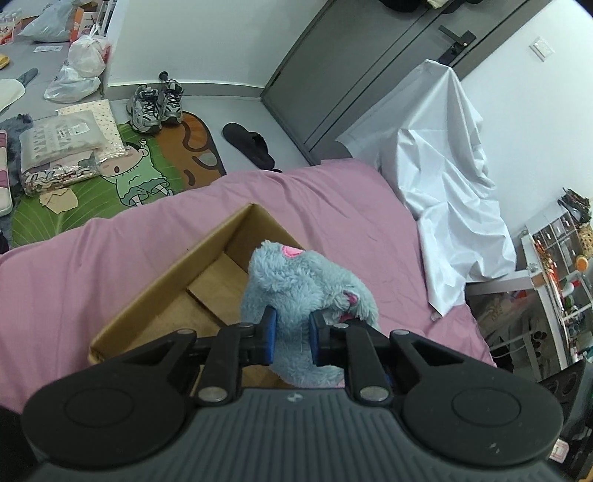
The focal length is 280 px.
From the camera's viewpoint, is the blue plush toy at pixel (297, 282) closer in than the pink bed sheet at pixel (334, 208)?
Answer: Yes.
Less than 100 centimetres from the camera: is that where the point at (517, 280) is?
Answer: Yes.
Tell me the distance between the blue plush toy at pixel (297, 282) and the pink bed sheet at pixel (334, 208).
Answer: My estimate is 359 millimetres.
